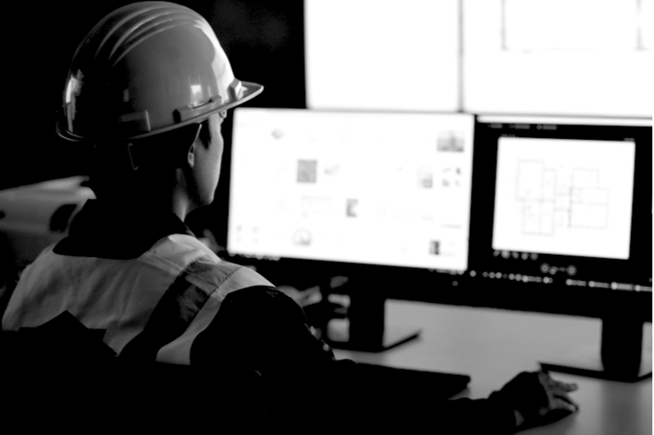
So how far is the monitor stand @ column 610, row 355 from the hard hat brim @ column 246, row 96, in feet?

2.3 ft.

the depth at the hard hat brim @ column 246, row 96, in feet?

5.9 ft.

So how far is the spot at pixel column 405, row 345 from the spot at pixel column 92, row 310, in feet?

2.3 ft.

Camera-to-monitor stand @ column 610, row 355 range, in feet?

6.5 ft.

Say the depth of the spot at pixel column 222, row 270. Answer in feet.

5.2 ft.

